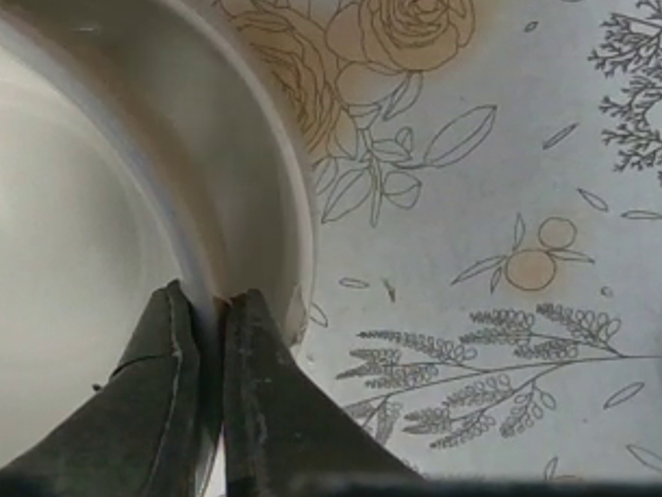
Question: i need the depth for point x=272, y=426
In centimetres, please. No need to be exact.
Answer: 9 cm

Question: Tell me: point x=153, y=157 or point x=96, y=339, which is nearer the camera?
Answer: point x=153, y=157

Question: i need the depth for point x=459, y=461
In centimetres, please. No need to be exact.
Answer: 25 cm

